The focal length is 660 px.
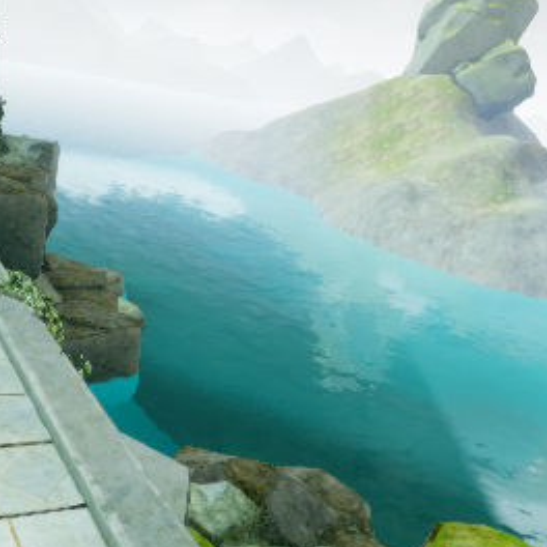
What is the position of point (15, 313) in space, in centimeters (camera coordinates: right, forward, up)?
(-371, 906, -59)

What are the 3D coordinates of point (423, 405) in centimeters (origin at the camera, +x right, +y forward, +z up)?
(689, 3466, -633)

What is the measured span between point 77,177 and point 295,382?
1555 inches

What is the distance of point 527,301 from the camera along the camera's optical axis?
137 feet

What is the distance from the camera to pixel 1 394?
727 centimetres

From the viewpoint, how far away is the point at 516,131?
69463 millimetres

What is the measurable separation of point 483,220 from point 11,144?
31182 mm

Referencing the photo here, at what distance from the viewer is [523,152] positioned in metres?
51.9

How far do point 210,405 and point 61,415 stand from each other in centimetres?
2678

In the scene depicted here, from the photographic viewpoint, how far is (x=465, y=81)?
67.0m

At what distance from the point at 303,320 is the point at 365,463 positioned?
10770mm

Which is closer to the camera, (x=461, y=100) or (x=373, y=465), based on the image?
(x=373, y=465)

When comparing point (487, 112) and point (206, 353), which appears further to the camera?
point (487, 112)

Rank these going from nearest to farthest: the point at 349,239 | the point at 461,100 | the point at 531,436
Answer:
1. the point at 531,436
2. the point at 349,239
3. the point at 461,100

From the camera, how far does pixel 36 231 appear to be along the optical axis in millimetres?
16128

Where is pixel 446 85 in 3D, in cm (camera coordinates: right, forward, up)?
(1543, 6677, 1757)

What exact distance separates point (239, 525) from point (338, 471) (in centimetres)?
2255

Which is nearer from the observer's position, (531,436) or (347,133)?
(531,436)

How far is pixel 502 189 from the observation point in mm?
49416

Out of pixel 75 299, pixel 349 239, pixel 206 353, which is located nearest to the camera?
pixel 75 299

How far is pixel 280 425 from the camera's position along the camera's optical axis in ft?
116

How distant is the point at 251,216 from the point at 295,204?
12.9 feet

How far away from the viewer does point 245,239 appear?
2253 inches
